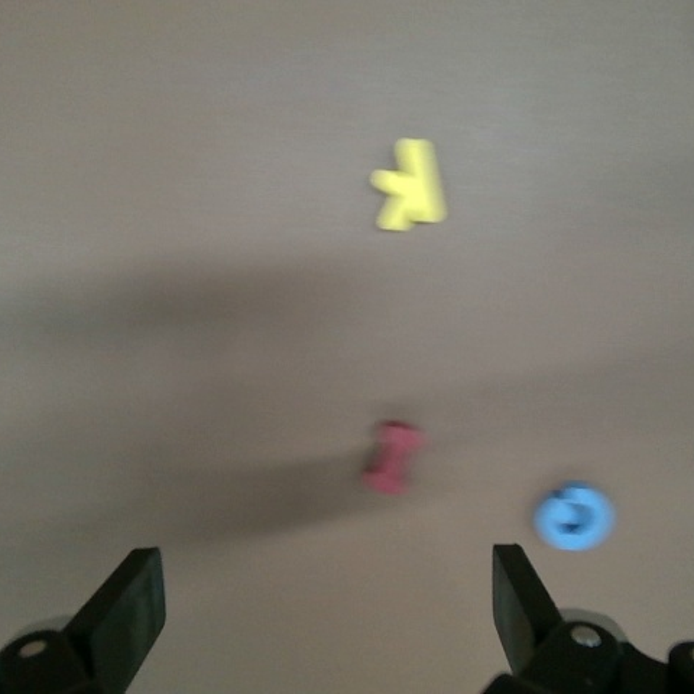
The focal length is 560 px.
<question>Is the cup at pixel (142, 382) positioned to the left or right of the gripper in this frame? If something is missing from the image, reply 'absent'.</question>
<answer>absent</answer>
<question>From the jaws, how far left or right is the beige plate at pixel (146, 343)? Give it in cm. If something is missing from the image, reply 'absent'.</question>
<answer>absent</answer>
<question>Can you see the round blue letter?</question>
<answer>Yes.</answer>
